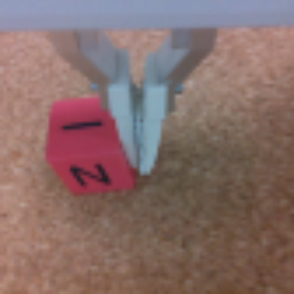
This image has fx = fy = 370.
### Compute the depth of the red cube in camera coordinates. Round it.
9 inches

